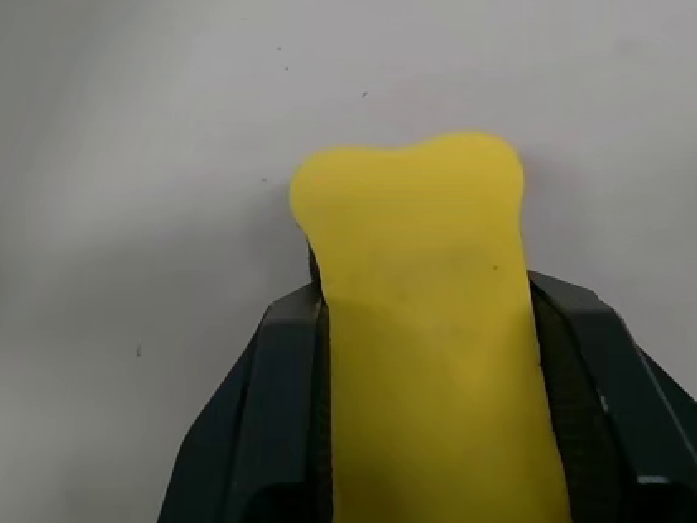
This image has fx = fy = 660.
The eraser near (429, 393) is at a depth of 8.4 cm.
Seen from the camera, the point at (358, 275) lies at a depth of 9.3 cm.
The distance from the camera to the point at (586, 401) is 7.1 cm.
